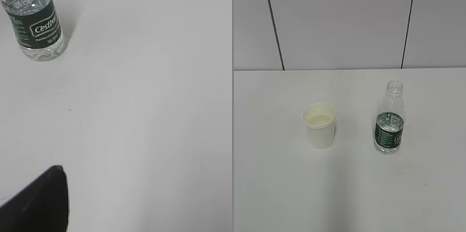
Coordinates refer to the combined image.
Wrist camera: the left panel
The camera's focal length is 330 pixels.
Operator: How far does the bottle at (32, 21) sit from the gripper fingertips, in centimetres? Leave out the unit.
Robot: 33.6
